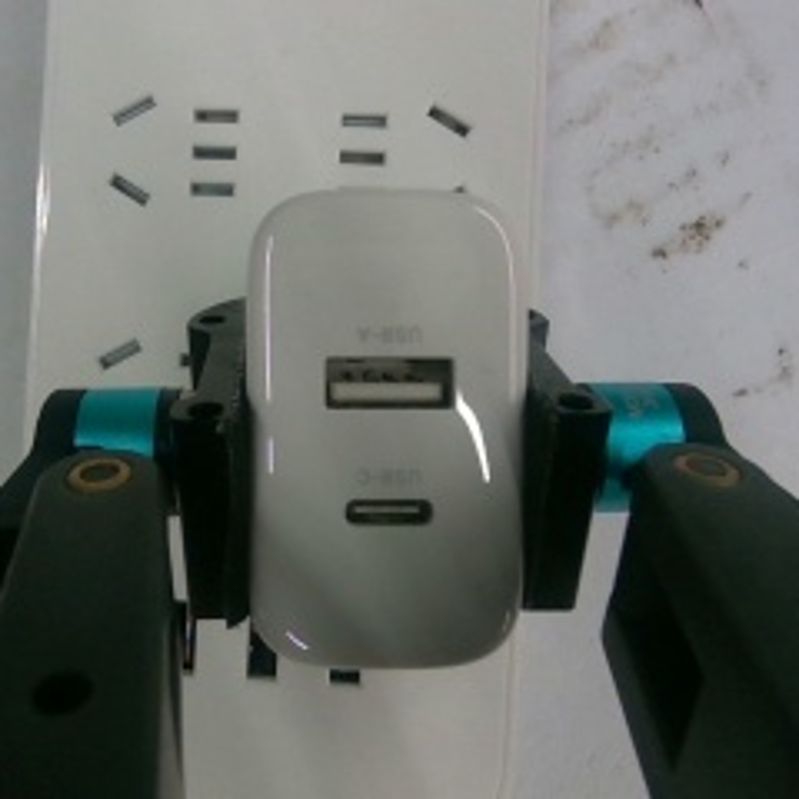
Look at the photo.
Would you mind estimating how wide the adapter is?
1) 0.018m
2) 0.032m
2) 0.032m
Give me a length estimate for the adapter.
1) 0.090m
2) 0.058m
2) 0.058m
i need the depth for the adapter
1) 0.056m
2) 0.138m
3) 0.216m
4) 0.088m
4) 0.088m
